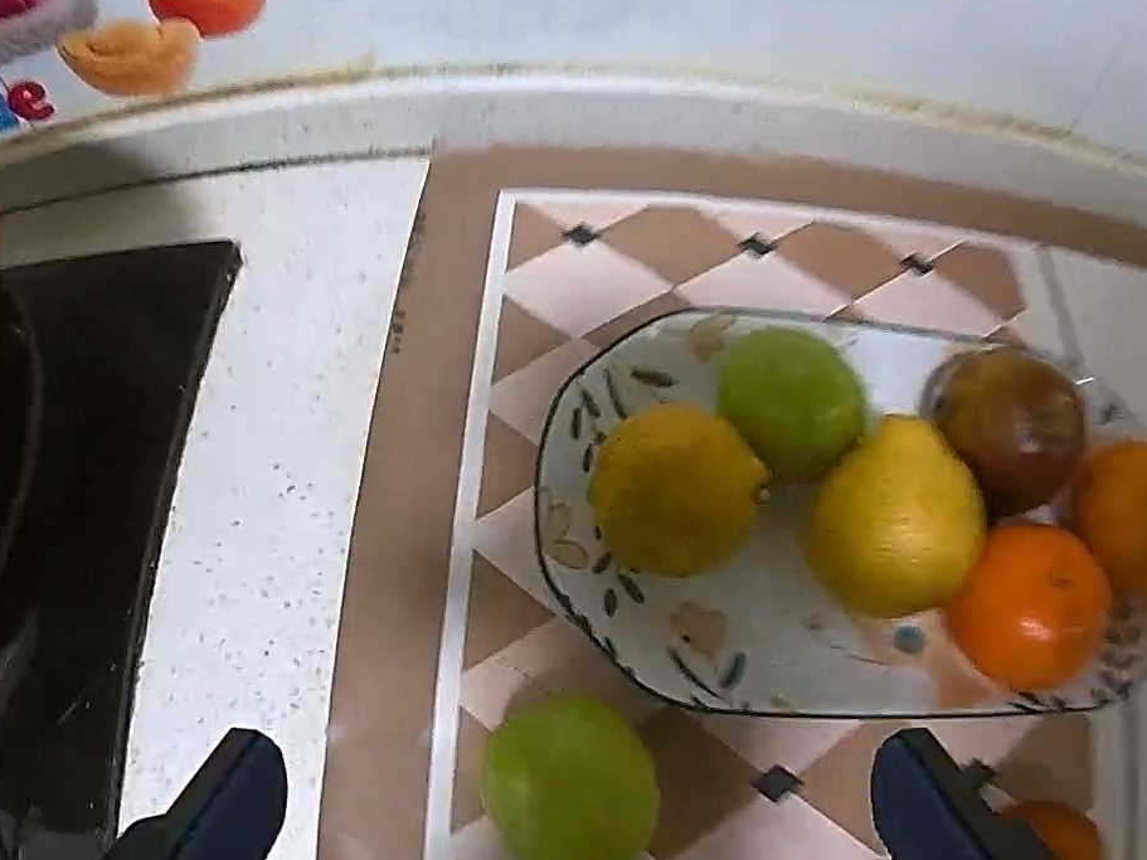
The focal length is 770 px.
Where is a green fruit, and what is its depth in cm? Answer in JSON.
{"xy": [572, 793], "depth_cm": 21.8}
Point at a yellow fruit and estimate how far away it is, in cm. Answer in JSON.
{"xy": [894, 531], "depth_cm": 22.8}
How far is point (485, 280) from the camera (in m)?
0.339
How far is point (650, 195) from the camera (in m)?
0.356
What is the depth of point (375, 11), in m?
0.299
